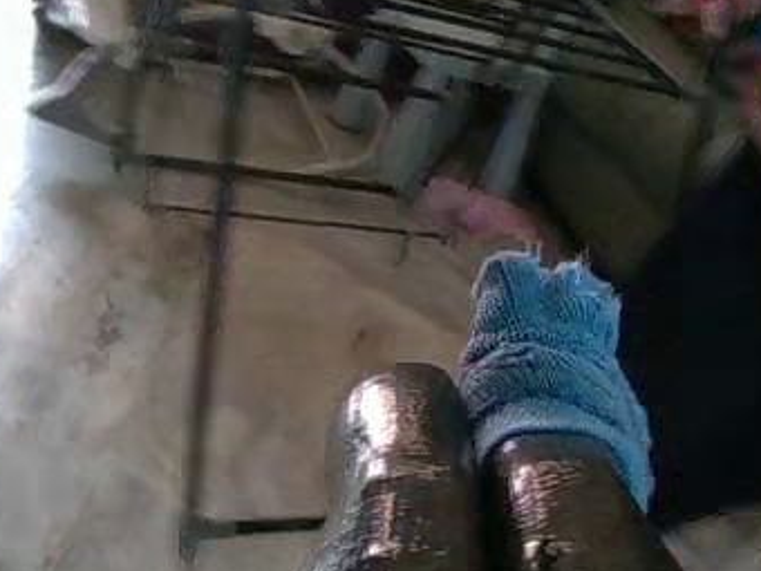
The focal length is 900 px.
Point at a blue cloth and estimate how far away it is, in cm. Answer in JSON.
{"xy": [538, 363], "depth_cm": 9.1}
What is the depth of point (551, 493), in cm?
7.2
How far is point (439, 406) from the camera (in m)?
0.090
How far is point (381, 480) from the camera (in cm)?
7.7
